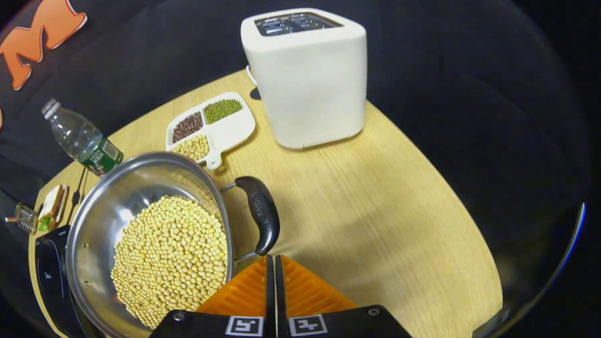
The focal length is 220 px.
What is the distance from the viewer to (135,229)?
208mm

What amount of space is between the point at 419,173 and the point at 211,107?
343 millimetres

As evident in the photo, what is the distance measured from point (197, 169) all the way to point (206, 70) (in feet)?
1.372

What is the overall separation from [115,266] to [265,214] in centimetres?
24.8

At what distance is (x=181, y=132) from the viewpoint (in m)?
0.317

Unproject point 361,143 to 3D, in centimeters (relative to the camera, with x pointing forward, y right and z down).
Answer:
(25.4, 7.6, -3.5)

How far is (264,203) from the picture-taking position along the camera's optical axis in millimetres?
144

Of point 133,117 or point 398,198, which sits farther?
point 133,117

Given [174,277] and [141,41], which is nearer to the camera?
[174,277]

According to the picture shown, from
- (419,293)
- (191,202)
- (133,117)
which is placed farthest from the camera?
(133,117)

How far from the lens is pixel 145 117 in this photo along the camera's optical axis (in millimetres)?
417

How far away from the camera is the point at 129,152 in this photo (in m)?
0.337

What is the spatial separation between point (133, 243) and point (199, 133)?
0.208 metres

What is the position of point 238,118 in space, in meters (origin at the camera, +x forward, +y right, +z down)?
(0.301, -0.091, -0.086)

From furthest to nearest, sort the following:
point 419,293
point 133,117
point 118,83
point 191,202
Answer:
point 133,117
point 118,83
point 191,202
point 419,293

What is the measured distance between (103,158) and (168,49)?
354mm

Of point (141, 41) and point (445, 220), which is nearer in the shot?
point (445, 220)

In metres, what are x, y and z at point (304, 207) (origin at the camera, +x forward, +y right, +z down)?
(0.216, 0.005, 0.045)

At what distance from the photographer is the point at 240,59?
46.4 cm

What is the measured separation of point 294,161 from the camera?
0.253 metres

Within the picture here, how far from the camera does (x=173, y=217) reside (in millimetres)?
212

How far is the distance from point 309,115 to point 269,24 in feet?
0.598

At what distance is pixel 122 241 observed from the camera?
0.655 feet
